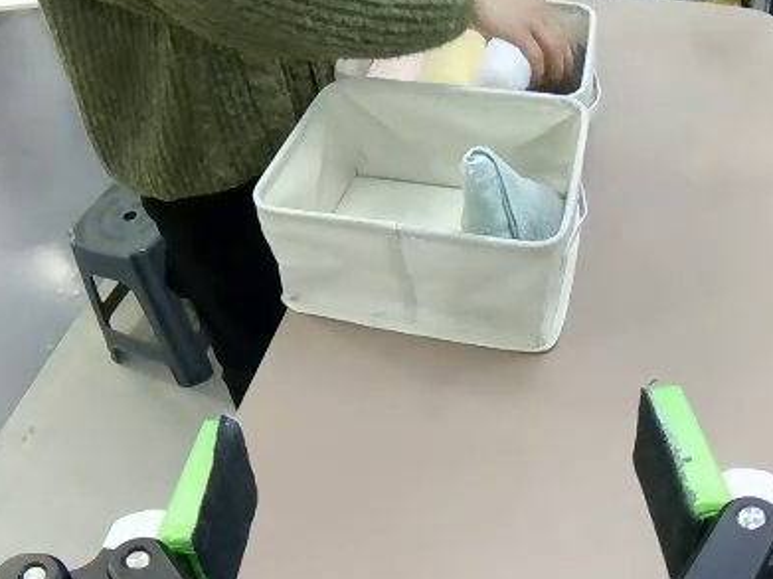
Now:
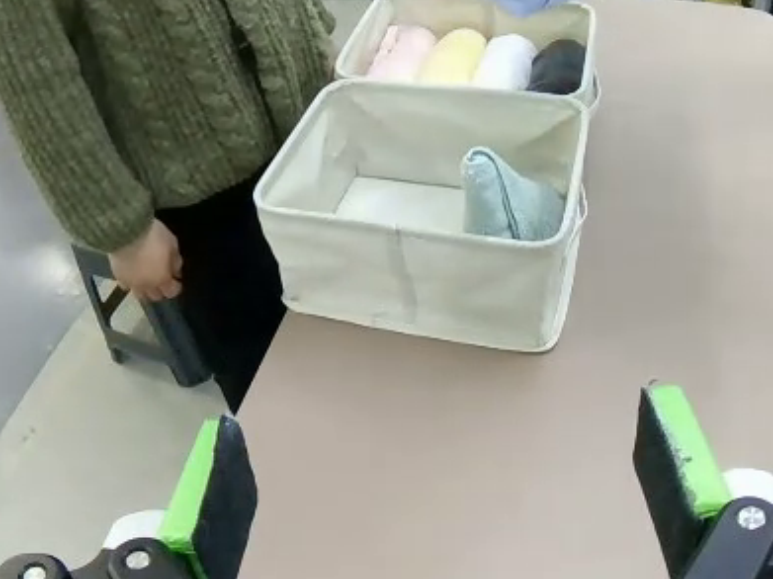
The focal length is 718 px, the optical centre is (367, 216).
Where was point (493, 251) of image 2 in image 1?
[492, 251]
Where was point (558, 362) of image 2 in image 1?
[557, 362]
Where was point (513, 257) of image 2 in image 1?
[512, 257]
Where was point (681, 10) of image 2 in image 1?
[680, 11]
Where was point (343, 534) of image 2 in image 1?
[342, 533]
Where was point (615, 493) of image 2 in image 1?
[615, 492]
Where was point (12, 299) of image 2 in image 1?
[12, 299]
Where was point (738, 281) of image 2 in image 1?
[737, 281]
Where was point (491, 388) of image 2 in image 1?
[490, 387]
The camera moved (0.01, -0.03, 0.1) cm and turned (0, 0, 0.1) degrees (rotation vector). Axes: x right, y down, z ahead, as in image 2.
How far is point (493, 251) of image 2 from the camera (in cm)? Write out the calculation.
In image 1: (492, 251)
Lens distortion: small
With the camera's turn undone = (492, 251) rotated by (0, 0, -0.1) degrees = (492, 251)
Disparity in x = 492 − 493 = -1 px, too small to triangulate
Estimated depth ≈ 56.5 cm
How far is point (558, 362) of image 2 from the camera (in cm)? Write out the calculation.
In image 1: (557, 362)
Lens distortion: small
With the camera's turn undone = (557, 362) rotated by (0, 0, -0.1) degrees = (557, 362)
Disparity in x = 557 − 558 = -1 px, too small to triangulate
Estimated depth ≈ 63.0 cm
